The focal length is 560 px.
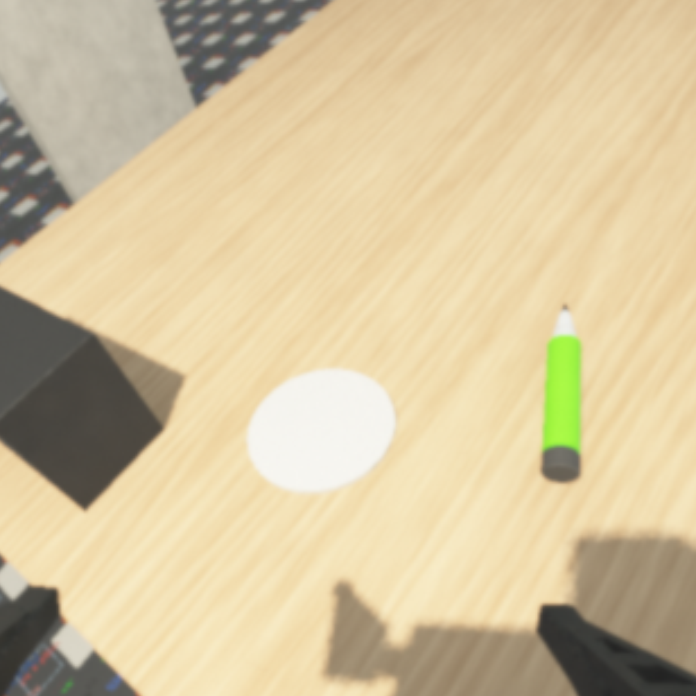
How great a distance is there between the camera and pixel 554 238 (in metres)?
0.422

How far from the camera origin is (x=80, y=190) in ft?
5.976

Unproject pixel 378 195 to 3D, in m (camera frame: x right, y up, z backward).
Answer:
(0.021, 0.124, -0.507)

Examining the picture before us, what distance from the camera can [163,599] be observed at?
10.87 inches

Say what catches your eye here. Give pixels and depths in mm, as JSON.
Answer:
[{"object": "marker", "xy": [561, 405], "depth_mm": 300}, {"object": "box", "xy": [32, 385], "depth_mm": 279}, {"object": "coaster", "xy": [322, 432], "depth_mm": 333}]

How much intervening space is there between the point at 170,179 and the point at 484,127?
0.314 metres

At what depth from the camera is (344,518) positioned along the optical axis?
0.963 feet

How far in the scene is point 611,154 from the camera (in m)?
0.478

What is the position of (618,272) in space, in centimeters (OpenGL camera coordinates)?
(16.7, 4.3, -38.7)

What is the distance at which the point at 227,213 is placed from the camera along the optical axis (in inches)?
21.27

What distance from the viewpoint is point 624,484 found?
0.282m

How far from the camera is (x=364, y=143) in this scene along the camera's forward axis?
57.5 centimetres
